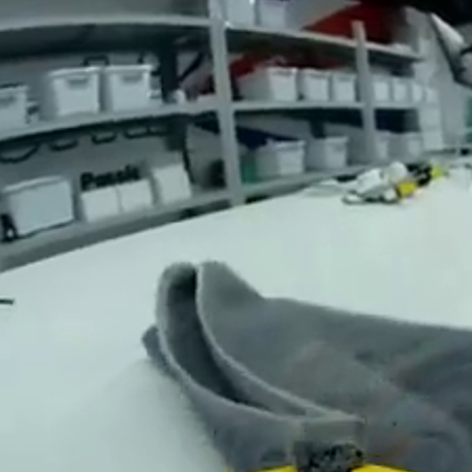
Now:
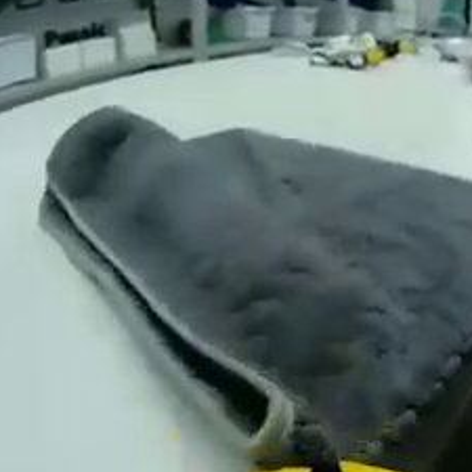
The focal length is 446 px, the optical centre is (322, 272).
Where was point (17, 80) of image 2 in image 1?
[57, 223]
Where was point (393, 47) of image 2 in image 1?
[424, 173]
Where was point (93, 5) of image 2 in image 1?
[125, 146]
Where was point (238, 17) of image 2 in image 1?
[269, 155]
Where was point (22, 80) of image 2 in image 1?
[61, 223]
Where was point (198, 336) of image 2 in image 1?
out of view
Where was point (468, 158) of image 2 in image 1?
out of view
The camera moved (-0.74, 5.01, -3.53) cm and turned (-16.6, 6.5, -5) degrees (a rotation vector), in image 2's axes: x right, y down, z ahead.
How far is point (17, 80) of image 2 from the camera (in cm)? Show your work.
Same point in image 1: (57, 223)
Lens distortion: too large to triangulate
Estimated depth ≈ 180.8 cm
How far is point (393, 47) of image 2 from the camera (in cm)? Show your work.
Same point in image 1: (424, 173)
Lens distortion: too large to triangulate
Estimated depth ≈ 130.0 cm
